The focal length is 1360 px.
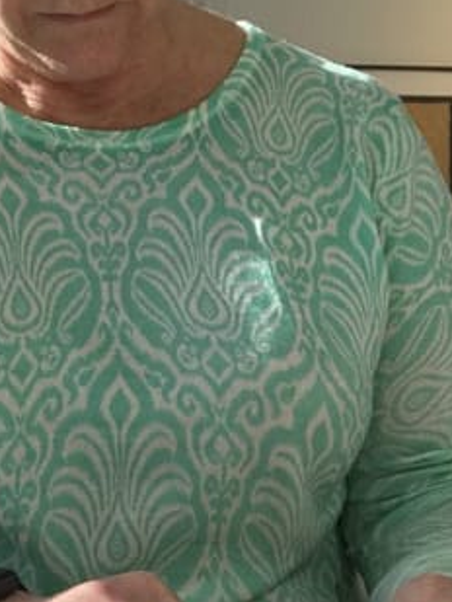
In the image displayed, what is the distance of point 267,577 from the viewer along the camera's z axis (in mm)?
909

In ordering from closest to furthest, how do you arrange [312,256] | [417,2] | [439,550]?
1. [439,550]
2. [312,256]
3. [417,2]

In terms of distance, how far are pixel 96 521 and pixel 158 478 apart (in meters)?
0.05

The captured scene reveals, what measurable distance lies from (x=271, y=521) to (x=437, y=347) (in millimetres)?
169

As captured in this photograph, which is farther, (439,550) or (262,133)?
(262,133)

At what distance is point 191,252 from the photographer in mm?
935

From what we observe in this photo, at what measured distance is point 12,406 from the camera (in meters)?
0.88

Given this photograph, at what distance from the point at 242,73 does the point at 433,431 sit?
304 millimetres

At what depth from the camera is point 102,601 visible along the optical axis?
64cm

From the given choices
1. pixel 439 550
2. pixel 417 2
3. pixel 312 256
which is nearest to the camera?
pixel 439 550

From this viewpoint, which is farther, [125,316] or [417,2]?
[417,2]

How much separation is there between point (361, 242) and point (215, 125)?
0.45ft

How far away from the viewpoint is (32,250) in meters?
0.92

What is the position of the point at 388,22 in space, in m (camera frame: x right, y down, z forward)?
(0.47, -0.80, 3.95)

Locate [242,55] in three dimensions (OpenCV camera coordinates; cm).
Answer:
(1, -19, 105)

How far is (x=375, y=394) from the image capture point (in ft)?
3.16

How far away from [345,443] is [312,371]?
6 cm

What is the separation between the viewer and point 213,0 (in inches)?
155

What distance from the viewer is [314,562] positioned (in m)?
0.96

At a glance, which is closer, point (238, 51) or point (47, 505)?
point (47, 505)

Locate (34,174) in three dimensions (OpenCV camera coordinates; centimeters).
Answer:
(-13, -9, 95)

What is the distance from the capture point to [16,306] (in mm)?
904
